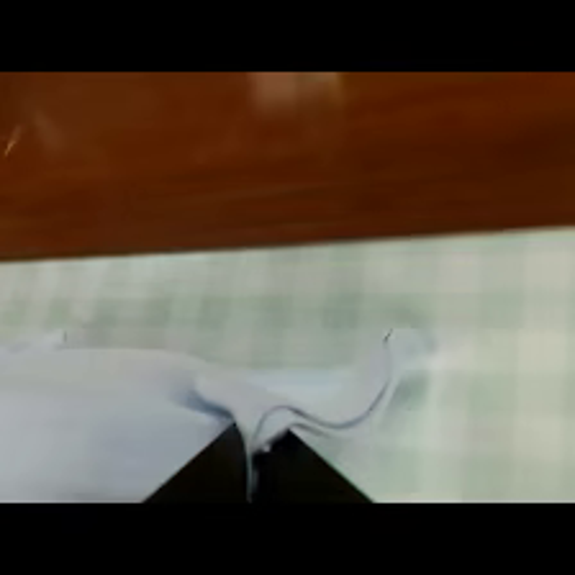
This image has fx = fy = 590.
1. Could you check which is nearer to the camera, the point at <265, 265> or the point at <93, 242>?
The point at <265, 265> is closer to the camera.
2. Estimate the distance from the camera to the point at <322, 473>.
The camera is 14.9 cm from the point at <322, 473>.
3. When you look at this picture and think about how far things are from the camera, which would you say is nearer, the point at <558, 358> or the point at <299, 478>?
Going with the point at <299, 478>.
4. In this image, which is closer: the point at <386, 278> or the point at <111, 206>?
The point at <386, 278> is the nearer one.
